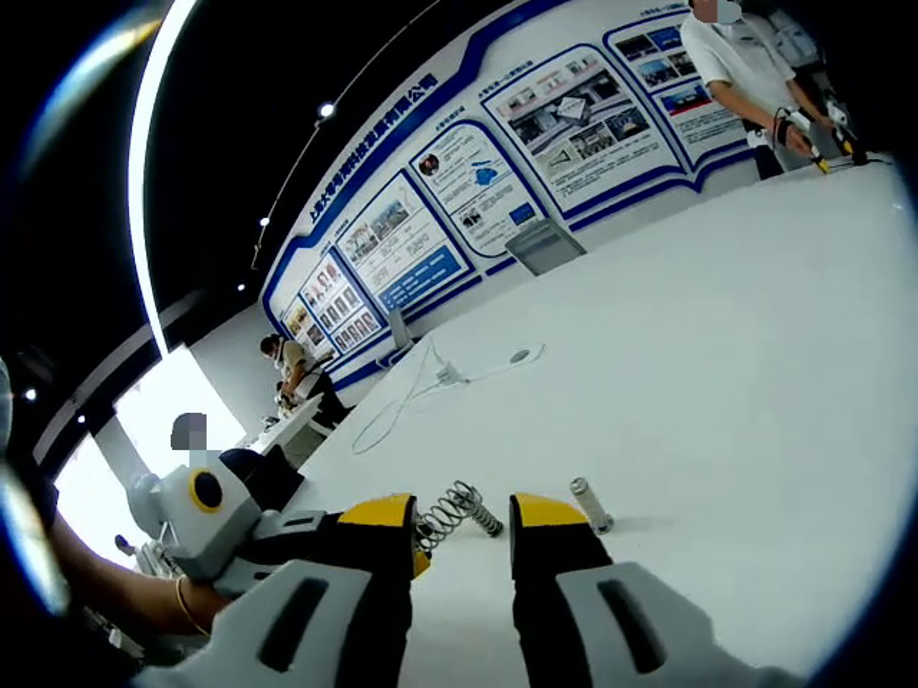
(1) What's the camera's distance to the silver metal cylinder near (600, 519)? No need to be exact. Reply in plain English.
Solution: 17 centimetres from the camera.
